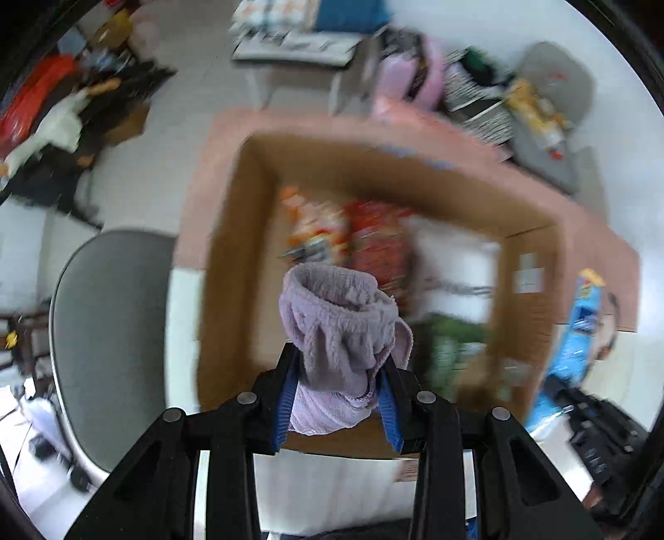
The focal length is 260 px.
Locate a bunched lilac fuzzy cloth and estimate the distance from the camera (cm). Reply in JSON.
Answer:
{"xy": [340, 328], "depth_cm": 9.8}

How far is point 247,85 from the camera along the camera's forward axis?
1.03m

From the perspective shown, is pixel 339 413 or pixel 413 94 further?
pixel 413 94

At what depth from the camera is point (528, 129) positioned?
2.086 feet

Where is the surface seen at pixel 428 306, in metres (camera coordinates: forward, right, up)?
(0.242, 0.095, -0.025)

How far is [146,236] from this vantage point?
273mm

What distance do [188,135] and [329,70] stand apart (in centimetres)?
82.0

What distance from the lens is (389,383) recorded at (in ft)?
0.29

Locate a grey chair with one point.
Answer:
(108, 341)

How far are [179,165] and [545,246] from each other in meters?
1.39

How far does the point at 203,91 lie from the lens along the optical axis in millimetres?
1009

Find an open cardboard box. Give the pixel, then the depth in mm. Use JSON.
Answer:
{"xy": [224, 258], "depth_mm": 201}

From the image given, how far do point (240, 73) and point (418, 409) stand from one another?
1.67m

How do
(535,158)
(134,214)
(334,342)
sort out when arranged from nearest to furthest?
1. (334,342)
2. (535,158)
3. (134,214)

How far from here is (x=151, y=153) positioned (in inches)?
38.93

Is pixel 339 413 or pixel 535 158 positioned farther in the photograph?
pixel 535 158

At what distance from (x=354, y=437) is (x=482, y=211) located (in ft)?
0.91

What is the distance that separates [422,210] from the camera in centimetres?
28.7

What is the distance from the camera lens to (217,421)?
0.06 m

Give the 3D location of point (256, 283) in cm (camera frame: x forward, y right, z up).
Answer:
(28.7, -9.1, -0.2)
